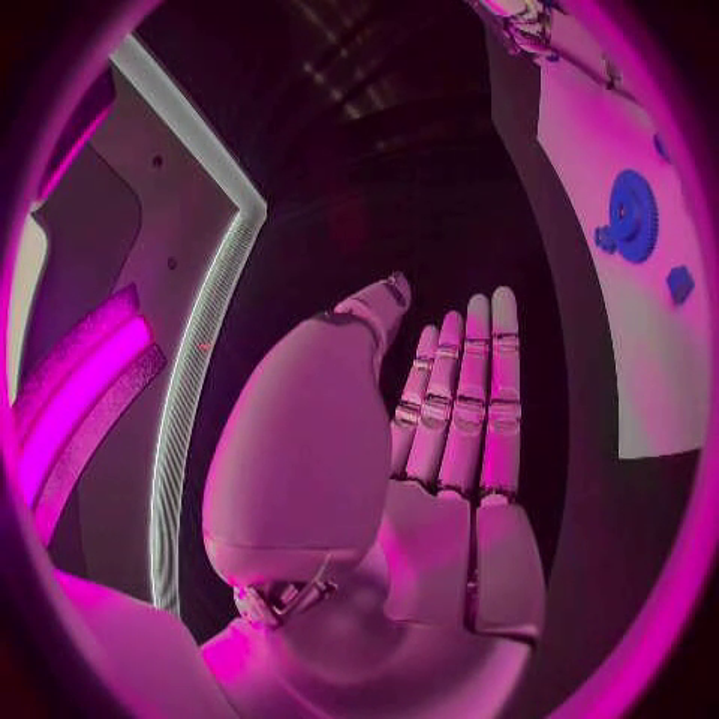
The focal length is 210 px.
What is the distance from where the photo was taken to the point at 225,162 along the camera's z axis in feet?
3.579

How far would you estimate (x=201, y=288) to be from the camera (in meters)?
1.162

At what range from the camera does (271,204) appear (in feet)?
5.041

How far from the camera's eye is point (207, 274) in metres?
1.190

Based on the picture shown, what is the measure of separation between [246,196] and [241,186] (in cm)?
8.4

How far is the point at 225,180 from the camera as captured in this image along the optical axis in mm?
1142

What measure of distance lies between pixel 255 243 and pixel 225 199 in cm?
39.6

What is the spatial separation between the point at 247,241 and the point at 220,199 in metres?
0.366

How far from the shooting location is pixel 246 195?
1.316 metres

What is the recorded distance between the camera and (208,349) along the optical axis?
1228 millimetres

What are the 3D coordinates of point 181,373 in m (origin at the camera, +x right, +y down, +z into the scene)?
(-1.227, 0.074, 1.068)

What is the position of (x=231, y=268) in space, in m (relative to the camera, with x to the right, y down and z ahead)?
(-1.003, -0.564, 1.323)

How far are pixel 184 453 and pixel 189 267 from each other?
104.8 centimetres

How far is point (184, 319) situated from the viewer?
107.9 centimetres
